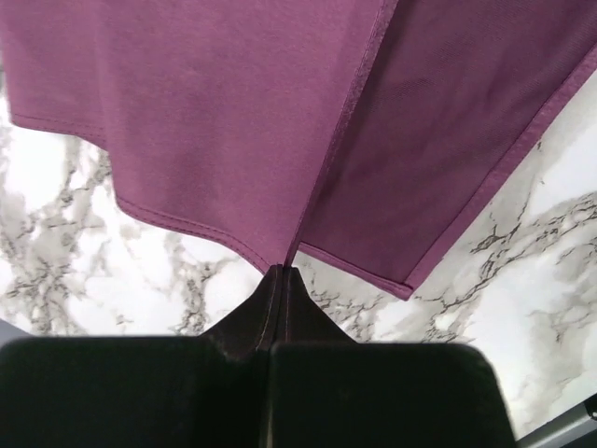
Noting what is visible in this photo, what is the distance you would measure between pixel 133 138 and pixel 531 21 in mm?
177

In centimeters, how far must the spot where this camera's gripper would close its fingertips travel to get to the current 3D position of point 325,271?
5.9

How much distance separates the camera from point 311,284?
8.35 inches

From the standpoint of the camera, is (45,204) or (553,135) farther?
(45,204)

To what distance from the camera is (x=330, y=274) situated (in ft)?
0.67

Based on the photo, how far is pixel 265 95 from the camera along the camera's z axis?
16.2 cm

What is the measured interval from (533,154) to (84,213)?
251 millimetres

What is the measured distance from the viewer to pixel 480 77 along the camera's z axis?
13.6cm

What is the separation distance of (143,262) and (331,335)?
0.20m

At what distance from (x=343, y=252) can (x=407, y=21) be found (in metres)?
0.11

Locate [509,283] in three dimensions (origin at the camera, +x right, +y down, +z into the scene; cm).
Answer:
(10.2, 2.7, 17.8)

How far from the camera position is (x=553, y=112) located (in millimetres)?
137

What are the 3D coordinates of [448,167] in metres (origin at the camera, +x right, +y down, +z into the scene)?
(0.063, -0.026, 0.155)

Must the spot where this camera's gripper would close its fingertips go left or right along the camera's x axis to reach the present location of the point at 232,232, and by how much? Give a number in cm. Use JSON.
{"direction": "left", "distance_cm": 3.2}

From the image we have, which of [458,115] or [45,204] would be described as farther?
[45,204]

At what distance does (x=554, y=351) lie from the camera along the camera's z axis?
0.19 metres

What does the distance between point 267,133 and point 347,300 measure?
10.3cm

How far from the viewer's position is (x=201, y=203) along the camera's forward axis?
19.9cm

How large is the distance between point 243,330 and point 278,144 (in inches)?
4.32

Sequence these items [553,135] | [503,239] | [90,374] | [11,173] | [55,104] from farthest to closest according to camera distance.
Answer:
[11,173], [55,104], [503,239], [553,135], [90,374]

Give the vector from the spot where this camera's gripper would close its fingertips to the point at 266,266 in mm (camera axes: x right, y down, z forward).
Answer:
(-13, 3, 56)

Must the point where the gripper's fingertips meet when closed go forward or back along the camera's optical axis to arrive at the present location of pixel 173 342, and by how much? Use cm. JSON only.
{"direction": "back", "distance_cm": 11.6}

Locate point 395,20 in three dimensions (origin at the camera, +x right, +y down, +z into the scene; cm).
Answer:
(3.5, -7.7, 13.4)

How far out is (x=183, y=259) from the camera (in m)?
0.23

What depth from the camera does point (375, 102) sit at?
150 millimetres

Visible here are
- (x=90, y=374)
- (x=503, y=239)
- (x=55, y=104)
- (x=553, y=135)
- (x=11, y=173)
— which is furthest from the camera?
(x=11, y=173)

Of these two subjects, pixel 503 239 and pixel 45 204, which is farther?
pixel 45 204
